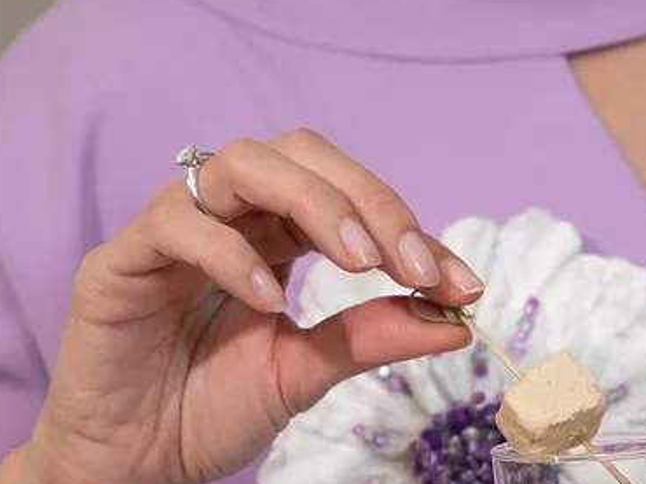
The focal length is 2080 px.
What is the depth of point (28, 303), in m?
0.75
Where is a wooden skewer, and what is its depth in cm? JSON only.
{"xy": [519, 374], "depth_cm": 60.7}
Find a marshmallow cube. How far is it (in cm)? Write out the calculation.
Pixel: (552, 407)
Opposite edges: (508, 442), (592, 378)
Size in the image = √((592 - 508)² + (442 - 378)²) = 106 px
Real size ≈ 3.0 cm
Distance = focal length × real size / size in the image = 2080 × 3.0 / 106 = 58.9 cm
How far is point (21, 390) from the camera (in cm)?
74.8
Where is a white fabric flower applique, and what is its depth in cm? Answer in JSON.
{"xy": [437, 444], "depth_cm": 71.2}
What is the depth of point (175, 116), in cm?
76.4
